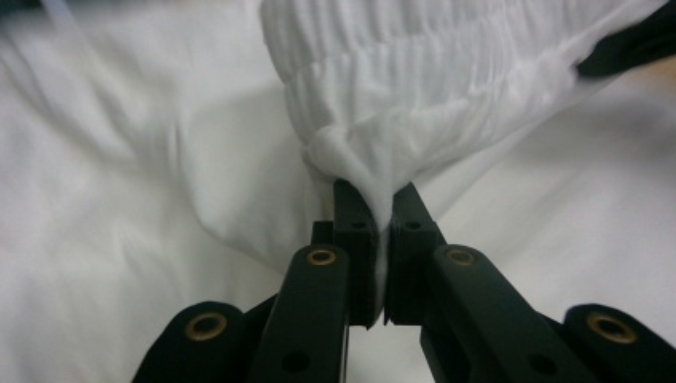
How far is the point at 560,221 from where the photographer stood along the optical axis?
0.229m

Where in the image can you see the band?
[375, 171]

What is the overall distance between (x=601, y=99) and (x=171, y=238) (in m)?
0.371

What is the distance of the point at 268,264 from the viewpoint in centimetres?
20.1

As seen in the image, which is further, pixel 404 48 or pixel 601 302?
pixel 601 302

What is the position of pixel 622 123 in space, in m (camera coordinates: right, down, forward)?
(0.242, -0.058, 0.292)

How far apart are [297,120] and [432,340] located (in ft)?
0.289

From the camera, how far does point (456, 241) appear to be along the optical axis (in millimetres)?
214

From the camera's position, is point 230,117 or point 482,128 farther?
point 230,117

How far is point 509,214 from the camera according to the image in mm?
229

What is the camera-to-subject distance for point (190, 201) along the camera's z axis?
0.732 ft

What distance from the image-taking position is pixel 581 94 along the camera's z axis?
16.9 cm

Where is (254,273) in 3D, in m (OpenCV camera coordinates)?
(-0.048, 0.047, 0.200)

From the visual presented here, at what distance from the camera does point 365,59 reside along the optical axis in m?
0.122

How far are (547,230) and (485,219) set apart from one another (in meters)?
0.040

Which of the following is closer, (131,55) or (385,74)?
(385,74)

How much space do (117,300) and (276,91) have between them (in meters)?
0.191

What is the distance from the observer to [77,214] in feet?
0.703
